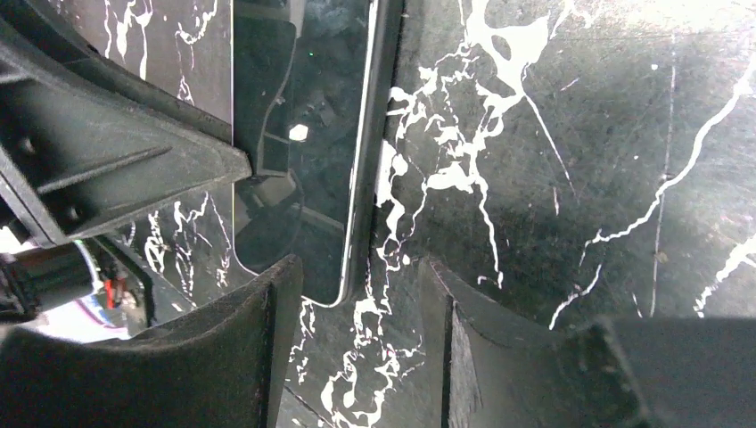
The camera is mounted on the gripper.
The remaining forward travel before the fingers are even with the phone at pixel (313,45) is 2.8in.
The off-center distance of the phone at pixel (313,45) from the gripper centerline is 0.7in left.
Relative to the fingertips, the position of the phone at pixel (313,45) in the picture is higher.
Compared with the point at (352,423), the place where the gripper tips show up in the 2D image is higher.
